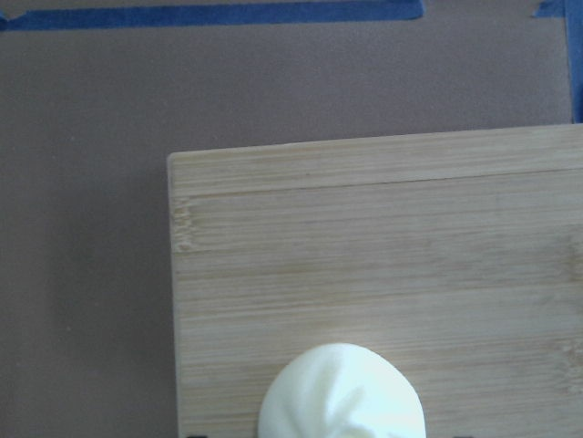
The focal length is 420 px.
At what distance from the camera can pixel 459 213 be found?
0.17 meters

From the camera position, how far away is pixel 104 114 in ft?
0.63

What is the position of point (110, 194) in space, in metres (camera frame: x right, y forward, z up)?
(-0.082, 0.189, 0.010)

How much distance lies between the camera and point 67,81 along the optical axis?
19.3 centimetres

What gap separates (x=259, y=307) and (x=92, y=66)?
135 millimetres

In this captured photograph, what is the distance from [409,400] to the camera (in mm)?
156

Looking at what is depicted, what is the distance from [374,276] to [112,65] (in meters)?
0.15

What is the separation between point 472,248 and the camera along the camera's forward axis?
17.2cm

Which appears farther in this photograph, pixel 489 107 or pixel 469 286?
pixel 489 107

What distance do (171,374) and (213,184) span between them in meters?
0.09

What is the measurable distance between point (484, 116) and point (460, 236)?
0.201 ft

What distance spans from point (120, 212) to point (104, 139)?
0.113ft

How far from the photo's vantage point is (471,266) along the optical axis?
0.17 meters

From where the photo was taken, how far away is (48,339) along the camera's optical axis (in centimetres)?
18.4

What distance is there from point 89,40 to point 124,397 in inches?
6.37

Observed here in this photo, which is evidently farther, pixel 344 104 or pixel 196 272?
pixel 344 104

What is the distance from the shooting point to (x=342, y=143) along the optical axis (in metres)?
0.18

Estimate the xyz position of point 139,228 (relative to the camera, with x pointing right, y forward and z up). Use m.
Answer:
(-0.068, 0.188, -0.005)

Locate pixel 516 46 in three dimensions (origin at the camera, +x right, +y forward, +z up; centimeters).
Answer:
(10.4, 19.6, 8.0)

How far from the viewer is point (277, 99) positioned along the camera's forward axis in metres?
0.19
